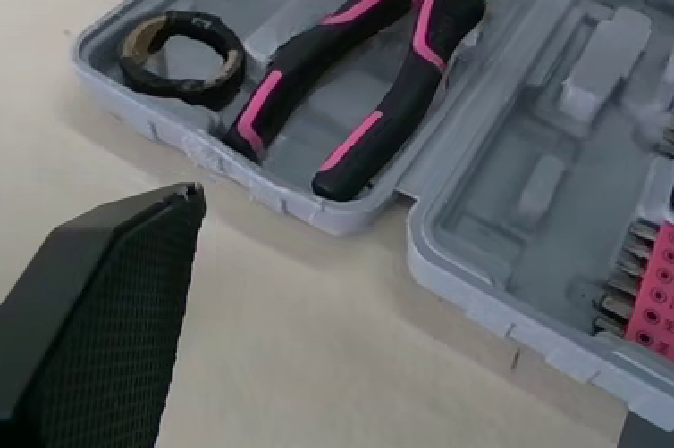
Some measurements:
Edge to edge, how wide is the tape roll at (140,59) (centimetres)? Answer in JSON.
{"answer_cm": 4.3}
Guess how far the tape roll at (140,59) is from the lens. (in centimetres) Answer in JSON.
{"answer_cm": 24.5}
